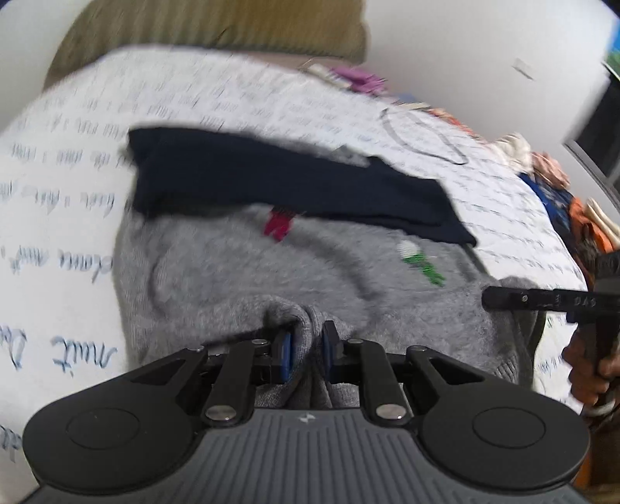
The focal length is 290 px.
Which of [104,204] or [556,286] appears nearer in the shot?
[104,204]

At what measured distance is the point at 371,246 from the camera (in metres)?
0.279

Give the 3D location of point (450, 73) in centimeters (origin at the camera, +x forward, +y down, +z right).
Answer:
(165.8, -136.1, 106.8)

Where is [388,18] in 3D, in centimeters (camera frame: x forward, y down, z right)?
(162.8, -185.7, 63.7)

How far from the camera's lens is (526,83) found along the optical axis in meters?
1.368

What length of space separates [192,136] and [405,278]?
25.0 cm

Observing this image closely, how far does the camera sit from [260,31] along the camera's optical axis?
97.9 centimetres

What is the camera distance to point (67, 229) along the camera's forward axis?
0.170 m

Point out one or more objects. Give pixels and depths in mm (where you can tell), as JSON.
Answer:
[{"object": "script-printed bedsheet", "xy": [58, 163]}, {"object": "dark navy garment", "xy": [271, 186], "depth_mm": 257}, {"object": "grey sweater", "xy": [240, 271], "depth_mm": 205}]

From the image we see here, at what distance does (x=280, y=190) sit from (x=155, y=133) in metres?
0.140

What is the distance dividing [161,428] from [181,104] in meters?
0.442

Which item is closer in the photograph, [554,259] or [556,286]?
[556,286]

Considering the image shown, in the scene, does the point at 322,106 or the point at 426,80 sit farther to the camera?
the point at 426,80

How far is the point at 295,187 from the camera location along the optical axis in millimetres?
272

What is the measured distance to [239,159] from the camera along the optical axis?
0.848 feet

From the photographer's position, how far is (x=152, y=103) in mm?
340

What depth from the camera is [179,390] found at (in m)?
0.064

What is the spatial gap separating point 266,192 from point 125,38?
838 mm
